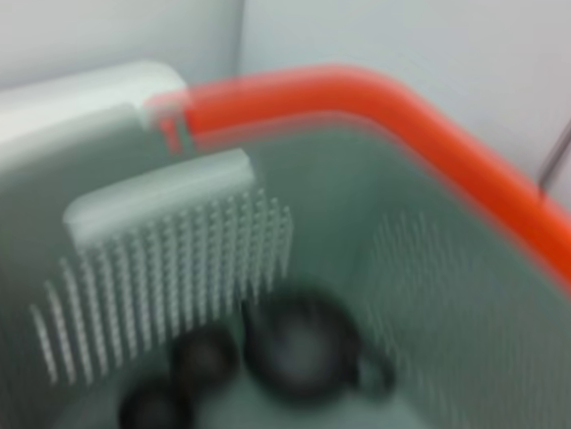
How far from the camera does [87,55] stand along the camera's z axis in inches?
23.93

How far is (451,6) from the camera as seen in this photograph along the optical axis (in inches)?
16.40

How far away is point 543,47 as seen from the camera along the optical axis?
0.370 metres

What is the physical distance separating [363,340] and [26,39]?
0.400 metres

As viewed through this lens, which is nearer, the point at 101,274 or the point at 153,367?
the point at 101,274

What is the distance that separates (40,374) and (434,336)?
237mm

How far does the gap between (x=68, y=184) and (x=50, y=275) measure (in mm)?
57

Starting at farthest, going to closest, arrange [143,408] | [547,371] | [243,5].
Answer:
[243,5] → [143,408] → [547,371]

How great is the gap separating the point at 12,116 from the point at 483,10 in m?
0.430

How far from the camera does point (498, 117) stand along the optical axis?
40.5 cm

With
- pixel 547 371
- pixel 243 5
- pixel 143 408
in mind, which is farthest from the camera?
pixel 243 5

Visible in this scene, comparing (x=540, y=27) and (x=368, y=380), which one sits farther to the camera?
(x=368, y=380)

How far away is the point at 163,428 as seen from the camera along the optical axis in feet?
1.280

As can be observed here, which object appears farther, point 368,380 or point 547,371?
point 368,380

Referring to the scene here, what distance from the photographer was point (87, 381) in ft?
1.270

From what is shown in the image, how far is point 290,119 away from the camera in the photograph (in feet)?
1.162

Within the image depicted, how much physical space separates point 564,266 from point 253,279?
20.5cm

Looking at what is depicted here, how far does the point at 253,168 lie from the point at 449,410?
0.658 feet

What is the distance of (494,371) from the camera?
35.7 centimetres

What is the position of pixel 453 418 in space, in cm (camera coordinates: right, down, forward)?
(10.8, 13.1, 39.8)

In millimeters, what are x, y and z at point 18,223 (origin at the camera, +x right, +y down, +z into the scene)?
(-123, 4, 286)

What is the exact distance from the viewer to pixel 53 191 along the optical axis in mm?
288

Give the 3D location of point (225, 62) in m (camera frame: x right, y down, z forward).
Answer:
(-0.068, -0.172, 0.703)
